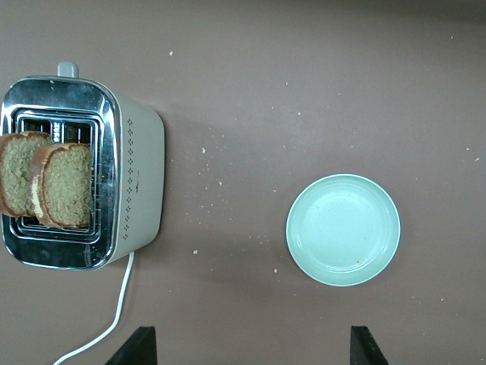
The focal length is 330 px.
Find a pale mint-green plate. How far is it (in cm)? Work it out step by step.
Pixel: (343, 228)
Edges: (286, 230), (399, 230)
Apparent span = 399 - 286 = 113 px
True span ≈ 19.8 cm
Distance from the camera = focal length * true span / apparent span = 330 * 19.8 / 113 = 57.8 cm
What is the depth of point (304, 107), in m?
0.577
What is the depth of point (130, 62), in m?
0.578
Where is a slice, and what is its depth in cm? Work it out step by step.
Pixel: (61, 165)
Edges: (60, 143), (60, 227)
Apparent span = 227 - 143 = 84 px
True span ≈ 10.1 cm
Distance from the camera = focal length * true span / apparent span = 330 * 10.1 / 84 = 39.7 cm
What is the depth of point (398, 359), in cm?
61.8
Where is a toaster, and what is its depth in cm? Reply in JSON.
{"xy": [72, 108], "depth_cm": 40.8}
